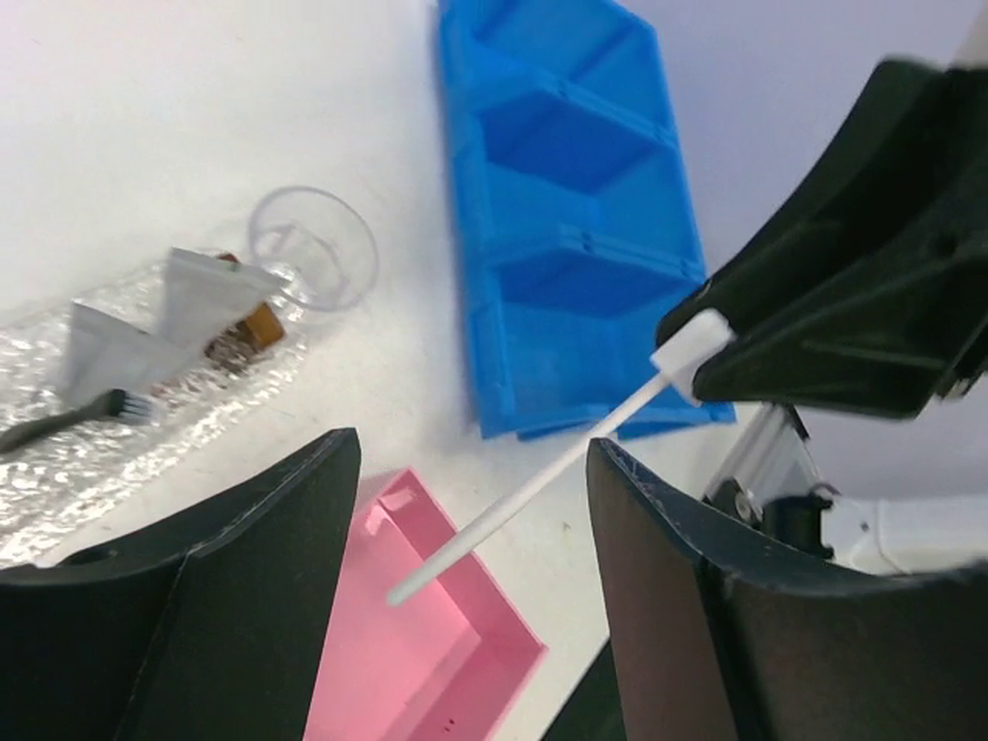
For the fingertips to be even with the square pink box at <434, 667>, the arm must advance 3.4 cm.
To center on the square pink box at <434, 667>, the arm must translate left.
